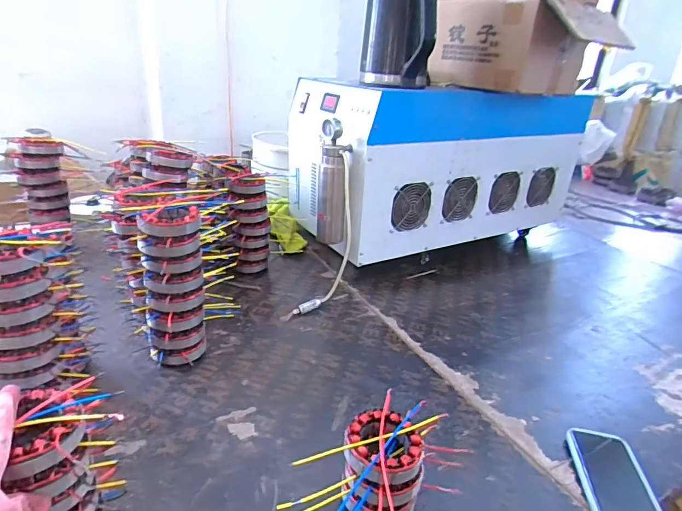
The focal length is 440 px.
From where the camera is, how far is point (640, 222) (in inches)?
60.31

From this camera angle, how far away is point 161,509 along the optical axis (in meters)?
0.495

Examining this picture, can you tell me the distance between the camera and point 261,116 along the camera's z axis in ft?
5.215

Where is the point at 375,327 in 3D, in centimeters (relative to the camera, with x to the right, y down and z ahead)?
(6.8, 14.0, 85.1)

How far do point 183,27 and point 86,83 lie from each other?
0.597 m

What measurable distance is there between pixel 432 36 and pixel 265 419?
2.447 feet

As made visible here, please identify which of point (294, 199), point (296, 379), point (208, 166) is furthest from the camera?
point (294, 199)

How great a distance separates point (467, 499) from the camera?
1.722 ft

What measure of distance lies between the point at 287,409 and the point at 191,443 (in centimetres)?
13.7

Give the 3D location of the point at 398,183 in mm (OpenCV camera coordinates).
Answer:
(125, -158, 959)

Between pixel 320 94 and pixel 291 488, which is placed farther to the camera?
pixel 320 94

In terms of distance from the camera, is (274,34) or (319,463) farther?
(274,34)

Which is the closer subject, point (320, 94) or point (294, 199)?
point (320, 94)

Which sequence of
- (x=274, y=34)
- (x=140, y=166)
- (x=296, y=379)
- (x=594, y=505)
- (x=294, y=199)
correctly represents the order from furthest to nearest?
(x=274, y=34) > (x=294, y=199) > (x=140, y=166) > (x=296, y=379) > (x=594, y=505)

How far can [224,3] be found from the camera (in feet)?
4.629

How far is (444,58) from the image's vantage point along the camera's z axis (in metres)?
1.046

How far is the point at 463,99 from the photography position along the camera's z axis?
1042mm

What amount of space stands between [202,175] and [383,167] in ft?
1.318

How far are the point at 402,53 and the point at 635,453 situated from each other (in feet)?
2.632

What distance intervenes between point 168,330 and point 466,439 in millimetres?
464

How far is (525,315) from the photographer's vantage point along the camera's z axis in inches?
37.58

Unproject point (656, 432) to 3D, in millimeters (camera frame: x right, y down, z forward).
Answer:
(471, 265, 655)

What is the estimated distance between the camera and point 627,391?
0.744m
